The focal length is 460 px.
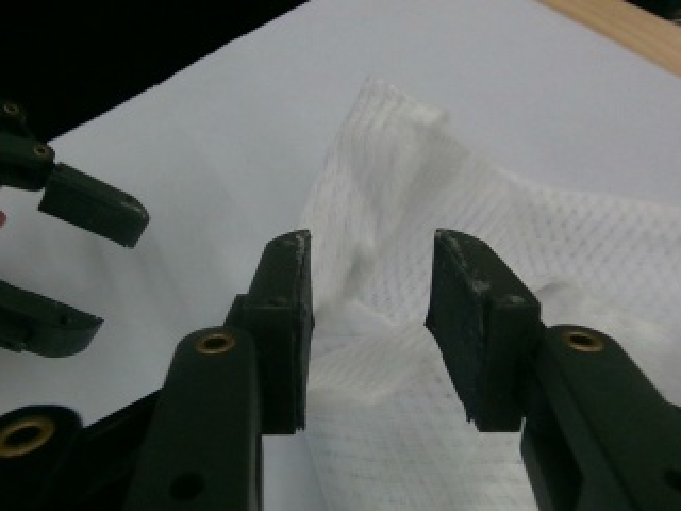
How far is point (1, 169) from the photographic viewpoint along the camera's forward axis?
180mm

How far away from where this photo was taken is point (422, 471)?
6.87 inches

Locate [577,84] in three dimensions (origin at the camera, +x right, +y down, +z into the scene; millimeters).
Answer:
(143, -103, 274)

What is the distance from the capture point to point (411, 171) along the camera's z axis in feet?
0.806

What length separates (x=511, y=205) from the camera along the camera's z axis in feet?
0.756

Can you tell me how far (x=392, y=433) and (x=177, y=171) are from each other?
21.0 centimetres

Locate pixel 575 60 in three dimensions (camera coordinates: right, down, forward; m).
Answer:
(0.147, -0.122, 0.286)

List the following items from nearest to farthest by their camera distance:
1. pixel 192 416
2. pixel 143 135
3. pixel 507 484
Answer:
pixel 192 416 → pixel 507 484 → pixel 143 135

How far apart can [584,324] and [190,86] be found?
0.305m

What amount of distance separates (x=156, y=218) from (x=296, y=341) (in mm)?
226

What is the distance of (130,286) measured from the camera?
252 millimetres

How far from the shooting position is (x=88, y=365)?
0.754 ft

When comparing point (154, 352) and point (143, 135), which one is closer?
point (154, 352)

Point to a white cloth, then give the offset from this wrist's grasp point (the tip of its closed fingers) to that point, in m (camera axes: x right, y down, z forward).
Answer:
(577, 256), offset (0.099, -0.008, 0.097)

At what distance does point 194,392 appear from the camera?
62 mm

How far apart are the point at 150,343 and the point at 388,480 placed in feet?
0.437

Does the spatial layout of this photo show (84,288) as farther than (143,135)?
No

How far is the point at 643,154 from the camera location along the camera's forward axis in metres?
0.237
